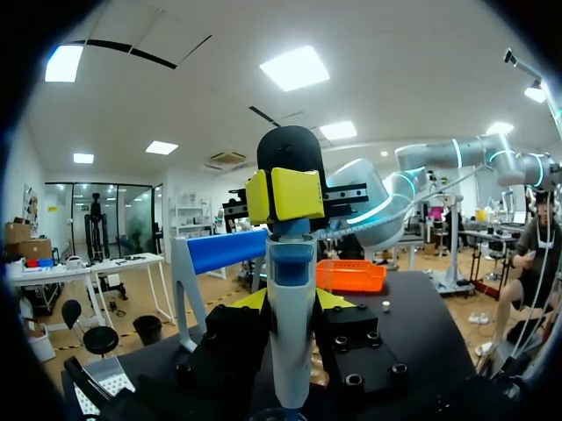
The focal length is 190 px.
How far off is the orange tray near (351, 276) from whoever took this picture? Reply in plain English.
Roughly 0.65 m from the viewpoint.
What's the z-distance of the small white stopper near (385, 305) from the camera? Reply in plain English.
That's 0.47 m.
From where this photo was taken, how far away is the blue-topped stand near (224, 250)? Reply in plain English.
That's 0.37 m.
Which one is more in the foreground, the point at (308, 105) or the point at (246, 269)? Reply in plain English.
The nearer one is the point at (308, 105).
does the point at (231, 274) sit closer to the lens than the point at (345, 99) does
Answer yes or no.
No.
